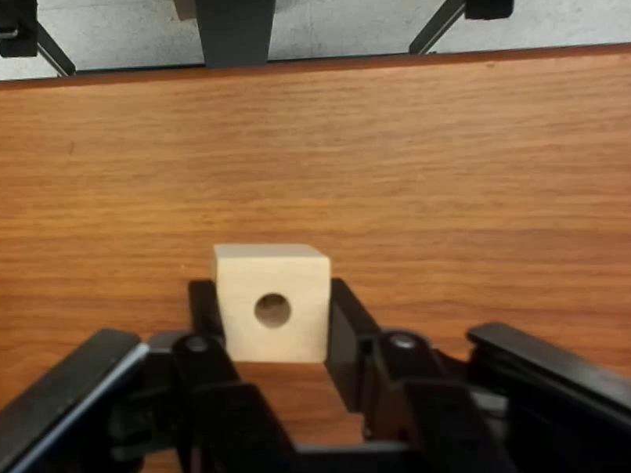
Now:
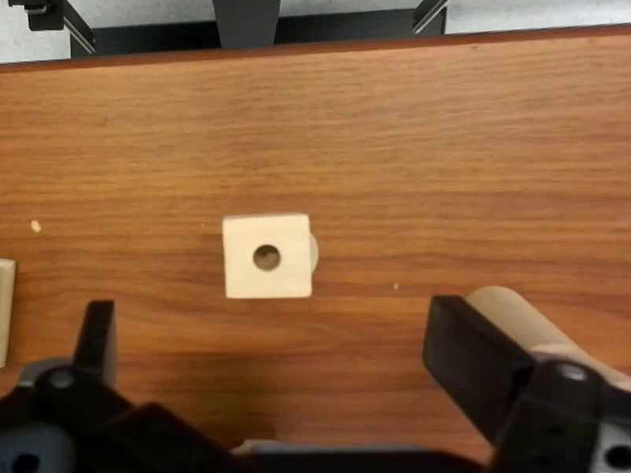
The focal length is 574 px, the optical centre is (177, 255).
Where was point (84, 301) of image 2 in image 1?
[43, 355]
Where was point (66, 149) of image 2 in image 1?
[27, 179]
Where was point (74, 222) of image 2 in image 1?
[34, 262]
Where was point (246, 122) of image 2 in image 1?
[232, 149]
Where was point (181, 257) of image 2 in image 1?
[157, 304]
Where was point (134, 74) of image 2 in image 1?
[105, 94]
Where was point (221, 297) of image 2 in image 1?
hidden
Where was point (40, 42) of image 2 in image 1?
hidden
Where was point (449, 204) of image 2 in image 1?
[469, 243]
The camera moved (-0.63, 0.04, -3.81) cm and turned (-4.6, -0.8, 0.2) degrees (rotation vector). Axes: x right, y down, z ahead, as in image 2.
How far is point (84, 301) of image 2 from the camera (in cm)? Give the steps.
Match in image 1: (43, 355)
Lens distortion: small
Without the rotation = (43, 355) rotated by (4.6, 0.8, -0.2) degrees = (53, 308)
Disparity in x = 53 − 84 = -31 px
Pixels from centre = 53 − 177 = -124 px
Depth = (focal length × move right − pixels from centre × move ahead) / disparity = (574 × (-0.63) − (-124) × (-3.81)) / (-31) = (-361.62 − 472.44) / (-31) = -834.06 / (-31) = 26.9 cm
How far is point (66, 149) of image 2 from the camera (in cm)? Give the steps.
Match in image 1: (27, 179)
Lens distortion: small
Without the rotation = (27, 179) rotated by (4.6, 0.8, -0.2) degrees = (33, 132)
Disparity in x = 33 − 66 = -33 px
Pixels from centre = 33 − 177 = -144 px
Depth = (focal length × move right − pixels from centre × move ahead) / disparity = (574 × (-0.63) − (-144) × (-3.81)) / (-33) = (-361.62 − 548.64) / (-33) = -910.26 / (-33) = 27.6 cm
